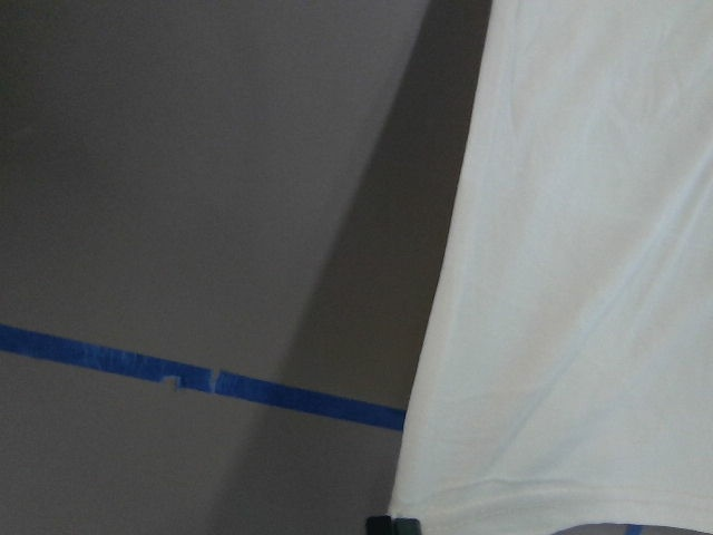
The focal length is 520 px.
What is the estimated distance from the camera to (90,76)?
190 mm

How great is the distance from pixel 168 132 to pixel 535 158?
0.15 meters

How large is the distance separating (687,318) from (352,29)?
0.21 meters

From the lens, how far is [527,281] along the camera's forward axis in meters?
0.23

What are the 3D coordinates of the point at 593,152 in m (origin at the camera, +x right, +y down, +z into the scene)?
(0.107, -0.054, 0.236)

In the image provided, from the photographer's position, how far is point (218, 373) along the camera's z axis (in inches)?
8.46

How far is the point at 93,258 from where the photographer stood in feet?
0.65

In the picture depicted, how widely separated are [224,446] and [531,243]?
0.521 ft

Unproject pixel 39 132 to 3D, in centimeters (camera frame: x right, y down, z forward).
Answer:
(-11.6, -5.1, 18.9)

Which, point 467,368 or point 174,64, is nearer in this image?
point 174,64

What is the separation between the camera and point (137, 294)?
0.20 m

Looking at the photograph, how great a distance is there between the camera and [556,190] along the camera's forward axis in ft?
0.76

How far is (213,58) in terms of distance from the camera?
19.9 centimetres

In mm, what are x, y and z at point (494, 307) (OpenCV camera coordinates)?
(60, 16, 228)

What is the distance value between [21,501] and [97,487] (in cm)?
2.8

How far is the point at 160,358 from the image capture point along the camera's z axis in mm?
209

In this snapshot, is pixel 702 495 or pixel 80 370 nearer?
pixel 80 370

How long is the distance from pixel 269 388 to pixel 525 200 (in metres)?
0.14

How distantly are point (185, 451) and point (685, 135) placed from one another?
265 mm

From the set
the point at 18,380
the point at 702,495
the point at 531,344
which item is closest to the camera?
the point at 18,380

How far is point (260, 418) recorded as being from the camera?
0.722 feet

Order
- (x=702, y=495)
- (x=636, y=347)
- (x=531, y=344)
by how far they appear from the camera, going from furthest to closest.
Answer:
(x=702, y=495)
(x=636, y=347)
(x=531, y=344)

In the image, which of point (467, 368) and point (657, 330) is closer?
point (467, 368)
